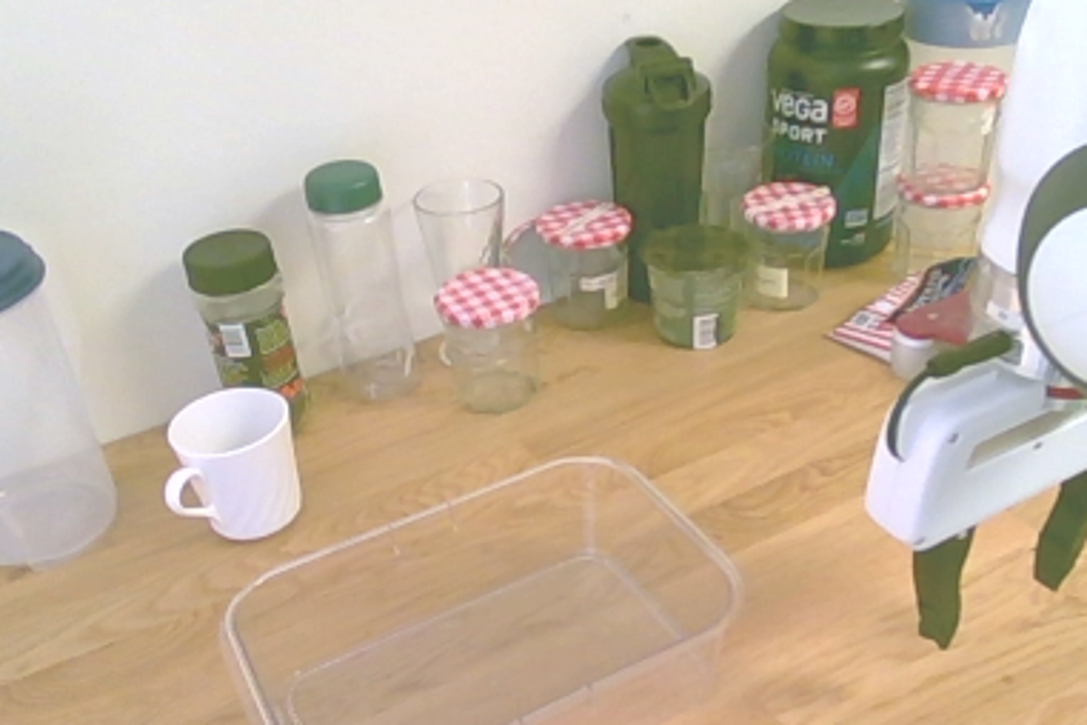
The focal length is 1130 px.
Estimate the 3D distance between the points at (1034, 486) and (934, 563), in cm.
6.2
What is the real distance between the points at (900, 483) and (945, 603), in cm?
10.5
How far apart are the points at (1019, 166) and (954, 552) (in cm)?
19.2
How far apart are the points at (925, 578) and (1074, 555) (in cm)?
9.8
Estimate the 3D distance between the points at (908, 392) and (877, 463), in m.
0.04
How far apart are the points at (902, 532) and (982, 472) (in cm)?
4.7
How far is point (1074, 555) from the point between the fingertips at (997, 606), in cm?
5.0
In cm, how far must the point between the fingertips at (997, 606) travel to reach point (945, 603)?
6.5
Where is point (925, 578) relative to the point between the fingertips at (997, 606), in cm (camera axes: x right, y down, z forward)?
-5.3, -2.0, -4.1
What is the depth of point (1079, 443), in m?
0.56
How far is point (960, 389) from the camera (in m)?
0.51
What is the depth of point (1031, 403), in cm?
51.7
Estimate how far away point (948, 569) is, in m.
0.57
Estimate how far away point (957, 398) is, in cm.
50.0
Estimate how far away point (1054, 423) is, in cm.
54.0
